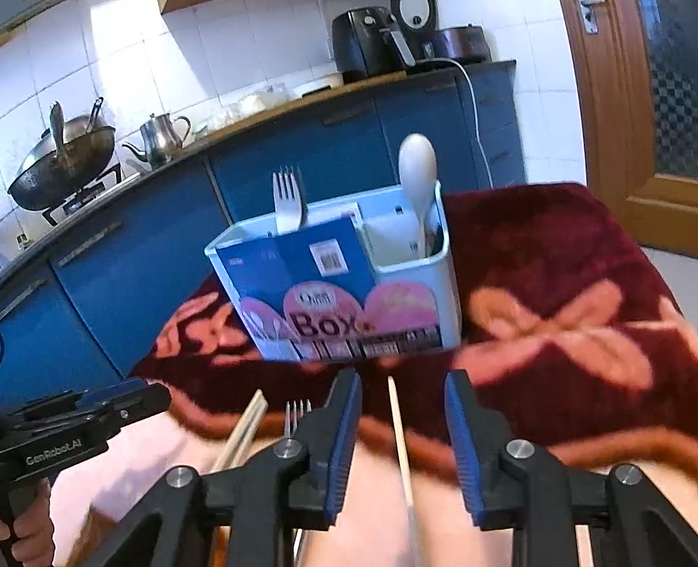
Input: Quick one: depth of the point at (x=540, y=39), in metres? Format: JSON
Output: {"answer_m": 1.037}
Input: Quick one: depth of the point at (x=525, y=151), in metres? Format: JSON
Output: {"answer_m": 1.385}
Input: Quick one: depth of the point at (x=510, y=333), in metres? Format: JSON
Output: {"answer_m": 0.283}
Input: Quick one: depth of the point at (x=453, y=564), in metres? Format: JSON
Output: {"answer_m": 0.133}
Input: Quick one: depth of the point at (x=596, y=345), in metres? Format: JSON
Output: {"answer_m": 0.209}
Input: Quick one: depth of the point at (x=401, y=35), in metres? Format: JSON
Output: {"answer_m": 1.000}
